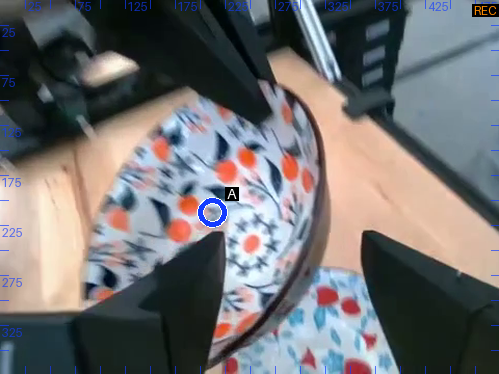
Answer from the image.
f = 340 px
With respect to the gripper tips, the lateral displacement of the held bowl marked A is 38 mm to the left.
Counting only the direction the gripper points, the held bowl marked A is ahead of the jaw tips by 67 mm.
